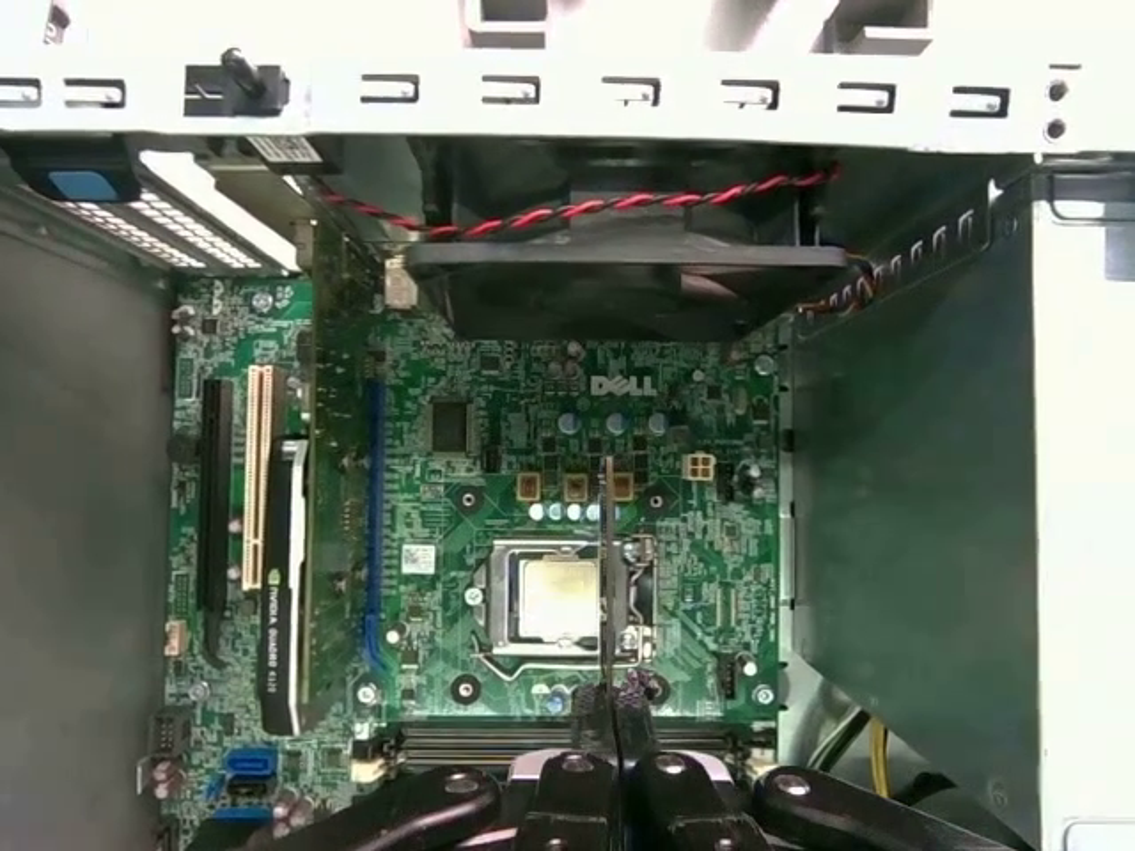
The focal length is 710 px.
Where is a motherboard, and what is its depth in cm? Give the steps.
Position in the image: (392, 559)
Edge pixels: (171, 535), (776, 532)
Size in the image = √((776 - 171)² + (535 - 532)²) = 605 px
True size ≈ 24.2 cm
Distance = focal length × true size / size in the image = 710 × 24.2 / 605 = 28.4 cm
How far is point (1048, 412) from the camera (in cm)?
14.3
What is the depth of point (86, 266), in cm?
23.4
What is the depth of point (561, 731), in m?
0.28
